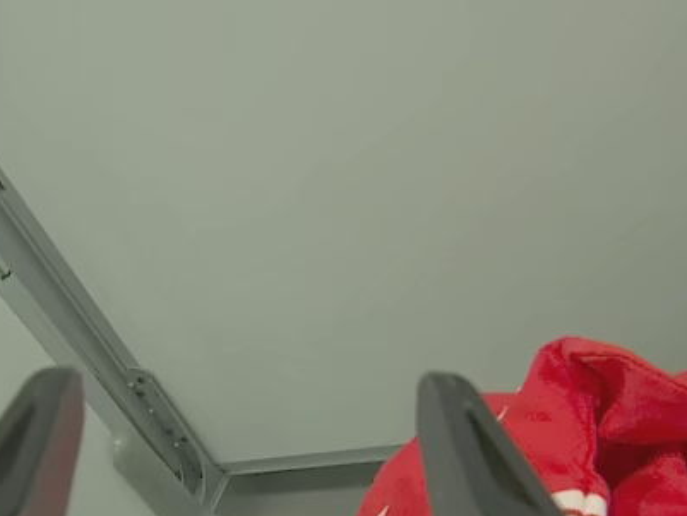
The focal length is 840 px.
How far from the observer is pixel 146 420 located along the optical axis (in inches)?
33.12

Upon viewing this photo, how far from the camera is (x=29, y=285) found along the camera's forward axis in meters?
0.76

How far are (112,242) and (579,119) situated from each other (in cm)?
42.2

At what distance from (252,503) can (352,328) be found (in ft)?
0.98

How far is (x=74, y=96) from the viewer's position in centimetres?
69.8

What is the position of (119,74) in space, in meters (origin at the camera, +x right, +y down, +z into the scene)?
(-0.182, -0.149, 0.677)

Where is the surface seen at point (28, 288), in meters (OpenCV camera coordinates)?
(-0.294, 0.027, 0.749)

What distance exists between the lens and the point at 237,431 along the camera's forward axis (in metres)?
0.90

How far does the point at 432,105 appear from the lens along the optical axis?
2.081 feet

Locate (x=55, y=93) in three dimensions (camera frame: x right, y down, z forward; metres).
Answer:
(-0.244, -0.141, 0.700)

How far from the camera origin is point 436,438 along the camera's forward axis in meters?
0.10

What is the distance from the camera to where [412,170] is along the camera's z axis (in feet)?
2.19

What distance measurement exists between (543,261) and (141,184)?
0.34m

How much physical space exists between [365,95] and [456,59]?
69mm

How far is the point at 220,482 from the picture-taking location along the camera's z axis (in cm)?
93.6

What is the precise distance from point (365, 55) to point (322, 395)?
0.35 meters

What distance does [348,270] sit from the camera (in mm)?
737
